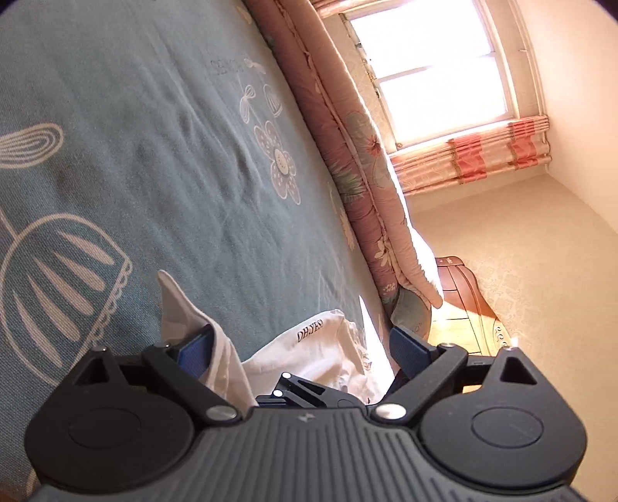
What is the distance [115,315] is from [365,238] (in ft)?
3.417

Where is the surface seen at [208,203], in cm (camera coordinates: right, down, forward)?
(-9.8, -5.8, 27.7)

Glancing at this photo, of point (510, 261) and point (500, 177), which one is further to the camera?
point (500, 177)

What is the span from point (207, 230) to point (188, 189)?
0.142 feet

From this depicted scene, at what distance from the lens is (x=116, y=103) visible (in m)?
0.171

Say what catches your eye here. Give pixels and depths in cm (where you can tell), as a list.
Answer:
- cloth (216,348): 12.6 cm
- wooden headboard (471,301): 163.0 cm
- bright window (433,66)
- pink floral quilt (348,155): 95.4 cm

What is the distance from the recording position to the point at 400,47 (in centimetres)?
191.0

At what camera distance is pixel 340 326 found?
21.19 inches

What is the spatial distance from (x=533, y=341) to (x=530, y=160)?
1.907 m

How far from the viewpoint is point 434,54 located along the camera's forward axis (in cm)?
188.6

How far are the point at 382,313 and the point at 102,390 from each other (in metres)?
1.229

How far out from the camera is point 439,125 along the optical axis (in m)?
2.270

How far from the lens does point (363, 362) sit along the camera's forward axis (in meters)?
0.676

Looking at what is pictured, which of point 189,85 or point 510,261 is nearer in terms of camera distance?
point 189,85

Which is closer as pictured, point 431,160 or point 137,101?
point 137,101

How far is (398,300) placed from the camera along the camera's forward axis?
1.291m

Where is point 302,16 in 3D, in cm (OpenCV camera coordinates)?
(-1.3, -80.2, 70.0)

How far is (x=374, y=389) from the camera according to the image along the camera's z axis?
673 millimetres
